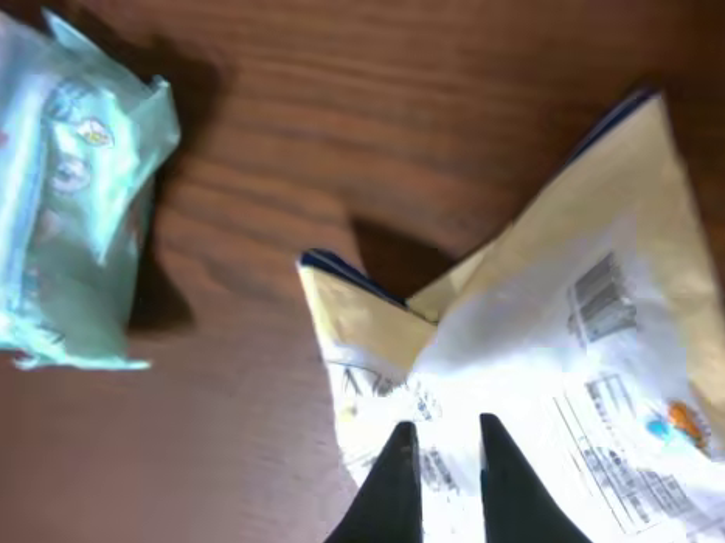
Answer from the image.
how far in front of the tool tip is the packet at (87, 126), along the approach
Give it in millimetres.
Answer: ~85 mm
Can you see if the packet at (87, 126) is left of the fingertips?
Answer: yep
